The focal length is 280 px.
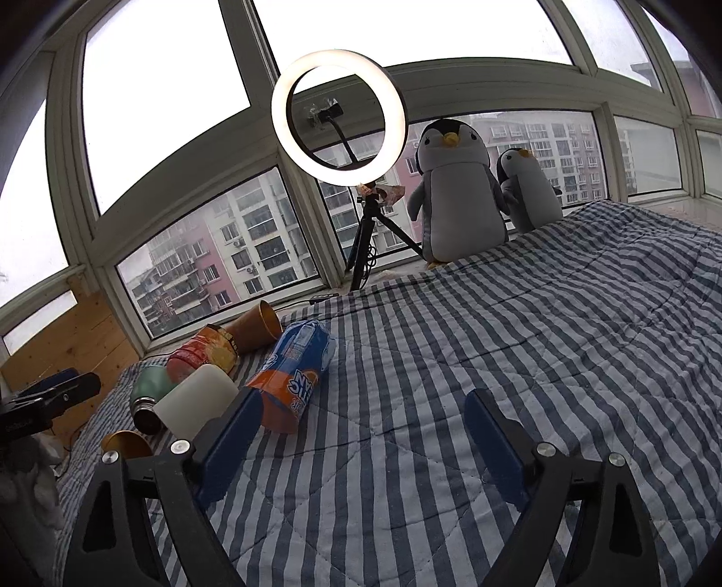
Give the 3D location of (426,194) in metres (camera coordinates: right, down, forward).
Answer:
(0.125, -0.231, 0.498)

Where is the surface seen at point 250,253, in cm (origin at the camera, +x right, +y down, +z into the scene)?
(-27.3, -14.8, 63.8)

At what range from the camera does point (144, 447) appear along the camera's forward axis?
0.232 m

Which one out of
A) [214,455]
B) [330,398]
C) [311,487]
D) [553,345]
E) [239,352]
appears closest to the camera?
[214,455]

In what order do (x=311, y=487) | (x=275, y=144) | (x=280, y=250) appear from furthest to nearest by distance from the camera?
1. (x=280, y=250)
2. (x=275, y=144)
3. (x=311, y=487)

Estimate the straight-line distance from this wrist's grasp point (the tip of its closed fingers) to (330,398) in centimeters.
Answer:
16.2

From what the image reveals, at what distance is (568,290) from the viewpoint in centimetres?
28.1

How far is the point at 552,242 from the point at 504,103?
0.357 metres

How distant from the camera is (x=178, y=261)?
0.632 meters

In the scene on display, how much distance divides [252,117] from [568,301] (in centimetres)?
64.1

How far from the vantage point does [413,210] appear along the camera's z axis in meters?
0.521

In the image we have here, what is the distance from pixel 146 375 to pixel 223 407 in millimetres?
188

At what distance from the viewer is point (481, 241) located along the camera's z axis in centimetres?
47.4

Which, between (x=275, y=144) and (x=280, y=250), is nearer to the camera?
(x=275, y=144)

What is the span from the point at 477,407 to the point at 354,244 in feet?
1.636

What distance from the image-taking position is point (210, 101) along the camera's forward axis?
426 millimetres

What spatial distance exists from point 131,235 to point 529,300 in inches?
34.05

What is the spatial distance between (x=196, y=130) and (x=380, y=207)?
47.4 centimetres

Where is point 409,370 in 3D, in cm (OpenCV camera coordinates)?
(4.8, 5.8, 27.5)

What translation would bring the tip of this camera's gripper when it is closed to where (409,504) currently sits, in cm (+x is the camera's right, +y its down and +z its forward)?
(3.1, 9.0, 2.3)

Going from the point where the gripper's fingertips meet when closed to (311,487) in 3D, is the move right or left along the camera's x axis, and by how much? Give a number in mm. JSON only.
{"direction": "left", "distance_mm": 40}

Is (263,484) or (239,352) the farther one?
(239,352)

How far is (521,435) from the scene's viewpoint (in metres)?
0.072

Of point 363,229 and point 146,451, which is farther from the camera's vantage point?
point 363,229

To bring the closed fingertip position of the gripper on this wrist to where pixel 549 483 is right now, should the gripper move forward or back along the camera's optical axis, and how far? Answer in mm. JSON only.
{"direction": "back", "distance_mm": 79}

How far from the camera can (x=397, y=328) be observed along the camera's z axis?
35.4 cm

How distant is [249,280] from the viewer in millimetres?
669
